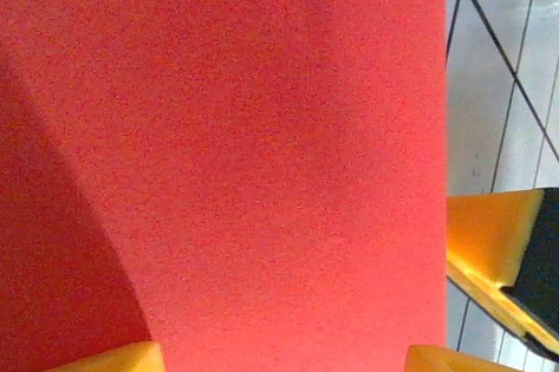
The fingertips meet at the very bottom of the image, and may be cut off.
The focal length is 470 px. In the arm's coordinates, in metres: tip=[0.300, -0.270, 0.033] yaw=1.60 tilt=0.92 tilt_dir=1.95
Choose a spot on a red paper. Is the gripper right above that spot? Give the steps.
Red paper: pixel (253, 145)
Spot straight below the gripper: (196, 328)
Error right in the picture ≈ 0.020 m
Error up in the picture ≈ 0.041 m
Picture right, in the arm's axes = (cos(yaw), sin(yaw)) = (cos(1.60), sin(1.60)) = (-0.029, 1.000)
Picture up, in the arm's axes = (-sin(yaw), cos(yaw)) = (-1.000, -0.029)
Move = error right · picture right + error up · picture up = 0.020 · (-0.029, 1.000) + 0.041 · (-1.000, -0.029) = (-0.042, 0.019) m
Goal = tip + move = (0.300, -0.270) + (-0.042, 0.019) = (0.258, -0.251) m
Distance to move = √((-0.042)² + 0.019²) = 0.046 m
Lined up (within 0.02 m)? 0.046 ≥ 0.02, so no
